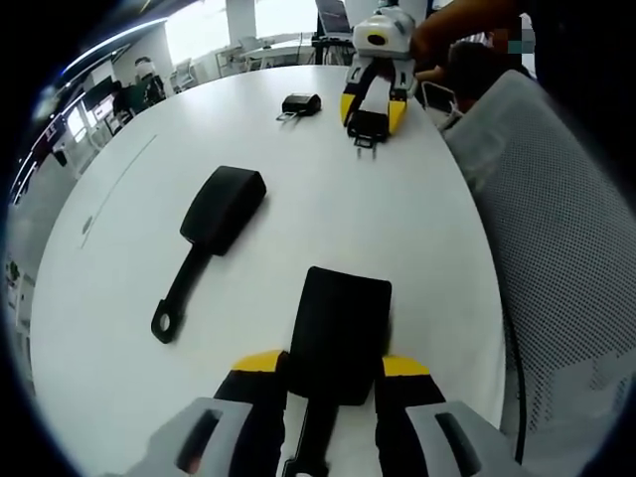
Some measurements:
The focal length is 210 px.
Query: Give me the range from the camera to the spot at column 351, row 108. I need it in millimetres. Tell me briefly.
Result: Around 234 mm.
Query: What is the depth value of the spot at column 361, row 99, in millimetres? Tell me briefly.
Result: Around 237 mm.
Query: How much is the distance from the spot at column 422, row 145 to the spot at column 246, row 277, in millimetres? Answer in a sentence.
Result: My estimate is 259 mm.
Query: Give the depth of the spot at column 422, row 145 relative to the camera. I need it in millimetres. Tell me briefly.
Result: 231 mm from the camera.
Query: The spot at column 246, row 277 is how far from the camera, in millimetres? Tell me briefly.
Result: Roughly 146 mm.
